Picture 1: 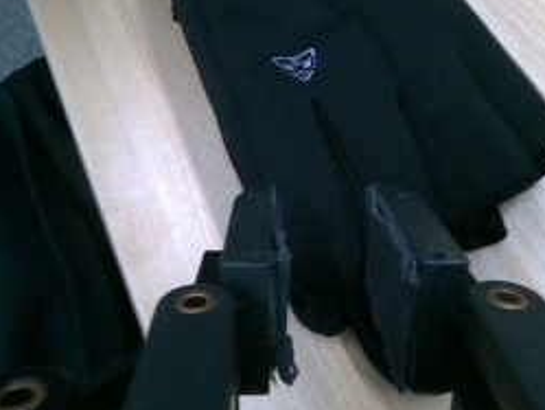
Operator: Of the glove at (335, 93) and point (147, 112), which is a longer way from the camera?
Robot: Point (147, 112).
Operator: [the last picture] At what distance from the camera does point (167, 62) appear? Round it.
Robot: Its depth is about 0.20 m.
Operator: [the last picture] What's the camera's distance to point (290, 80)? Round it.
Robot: The depth is 0.17 m.
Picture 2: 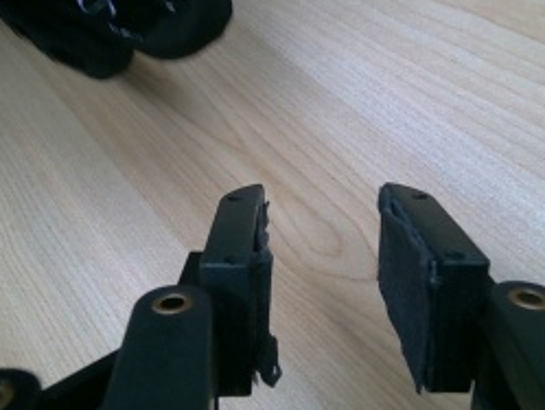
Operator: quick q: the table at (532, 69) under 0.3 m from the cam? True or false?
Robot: True.
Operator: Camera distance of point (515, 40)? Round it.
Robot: About 0.16 m.
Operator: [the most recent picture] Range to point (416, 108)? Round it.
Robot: Close to 0.16 m.
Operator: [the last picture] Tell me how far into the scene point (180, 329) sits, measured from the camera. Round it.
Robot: It's roughly 0.06 m from the lens.
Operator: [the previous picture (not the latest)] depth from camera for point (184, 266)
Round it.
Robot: Roughly 0.17 m.
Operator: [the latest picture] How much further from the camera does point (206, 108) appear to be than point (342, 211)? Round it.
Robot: My estimate is 0.03 m.
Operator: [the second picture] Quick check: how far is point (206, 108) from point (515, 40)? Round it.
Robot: It's about 0.11 m.
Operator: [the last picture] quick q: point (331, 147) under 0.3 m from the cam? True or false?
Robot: True.
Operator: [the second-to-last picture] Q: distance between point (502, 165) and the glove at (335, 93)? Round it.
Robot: roughly 0.06 m
